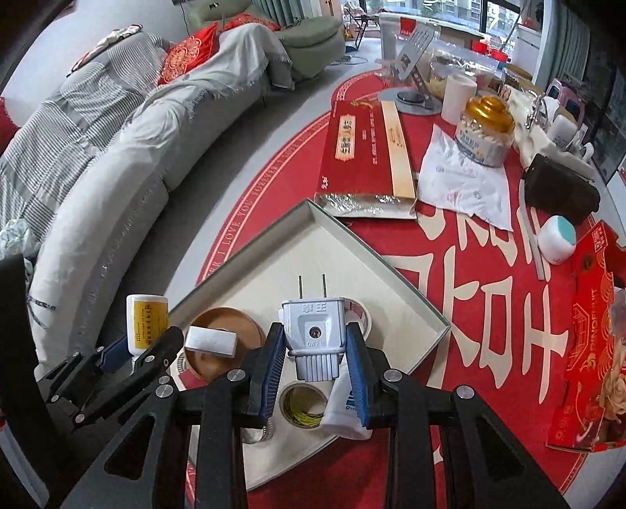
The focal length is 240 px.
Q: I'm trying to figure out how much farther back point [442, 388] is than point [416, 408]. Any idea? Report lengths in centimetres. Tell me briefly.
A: The difference in camera distance, point [442, 388] minus point [416, 408], is 13.0 centimeters.
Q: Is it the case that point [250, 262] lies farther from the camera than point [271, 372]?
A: Yes
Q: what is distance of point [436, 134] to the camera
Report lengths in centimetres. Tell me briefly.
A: The z-distance from the camera to point [436, 134] is 31.5 centimeters.
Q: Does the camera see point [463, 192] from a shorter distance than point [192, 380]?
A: No
